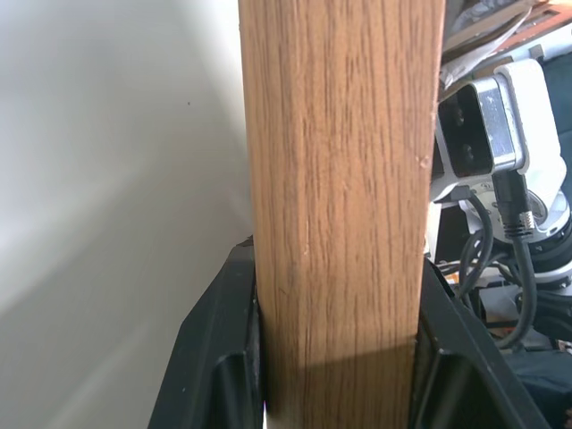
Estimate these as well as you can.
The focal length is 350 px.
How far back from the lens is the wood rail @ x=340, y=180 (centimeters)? 5.5 cm
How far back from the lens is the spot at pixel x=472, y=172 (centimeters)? 15.8 cm
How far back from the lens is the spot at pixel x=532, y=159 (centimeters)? 14.6 cm
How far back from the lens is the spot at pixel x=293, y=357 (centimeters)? 6.1 cm
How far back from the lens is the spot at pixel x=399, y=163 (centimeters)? 5.5 cm
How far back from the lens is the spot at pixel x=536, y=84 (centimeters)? 14.3 cm
